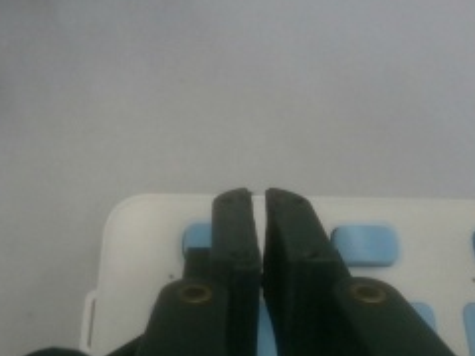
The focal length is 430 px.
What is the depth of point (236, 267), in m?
0.073
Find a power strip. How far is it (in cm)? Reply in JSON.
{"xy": [434, 275], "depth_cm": 12.0}
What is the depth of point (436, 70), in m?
0.183
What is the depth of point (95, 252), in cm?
14.9
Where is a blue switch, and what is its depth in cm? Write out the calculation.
Pixel: (367, 244)
Opposite edges: (365, 224), (365, 266)
Size in pixels = 266 - 224 = 42 px
True size ≈ 1.2 cm
Depth = focal length × true size / size in pixels = 430 × 1.2 / 42 = 12.3 cm
